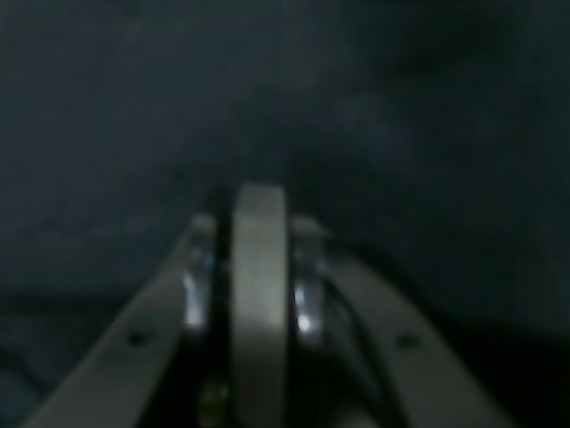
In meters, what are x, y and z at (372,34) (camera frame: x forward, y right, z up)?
(0.167, 0.021, 0.043)

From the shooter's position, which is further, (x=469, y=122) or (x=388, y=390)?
(x=469, y=122)

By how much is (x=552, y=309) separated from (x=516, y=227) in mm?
19

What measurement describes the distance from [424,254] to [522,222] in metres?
0.022

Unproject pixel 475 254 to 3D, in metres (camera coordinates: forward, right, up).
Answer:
(0.148, 0.042, -0.009)

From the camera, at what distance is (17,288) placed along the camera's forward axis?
0.181 metres

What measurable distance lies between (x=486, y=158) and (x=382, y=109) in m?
0.027

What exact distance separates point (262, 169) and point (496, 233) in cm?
5.8

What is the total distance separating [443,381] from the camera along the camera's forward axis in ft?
0.251

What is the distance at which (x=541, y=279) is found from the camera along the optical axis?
5.69 inches

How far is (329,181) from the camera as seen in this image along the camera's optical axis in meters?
0.158

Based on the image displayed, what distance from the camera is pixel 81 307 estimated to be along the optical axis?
17.6cm

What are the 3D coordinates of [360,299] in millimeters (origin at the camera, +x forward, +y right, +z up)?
(92, 11, -12)

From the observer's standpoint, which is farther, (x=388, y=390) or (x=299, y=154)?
(x=299, y=154)

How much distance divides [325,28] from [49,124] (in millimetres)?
83

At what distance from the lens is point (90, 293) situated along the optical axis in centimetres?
17.5

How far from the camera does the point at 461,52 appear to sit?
162 millimetres

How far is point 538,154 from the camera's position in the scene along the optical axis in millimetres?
155

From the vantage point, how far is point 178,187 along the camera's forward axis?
17.1 centimetres

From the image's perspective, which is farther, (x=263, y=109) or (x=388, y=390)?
(x=263, y=109)

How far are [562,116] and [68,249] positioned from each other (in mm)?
128
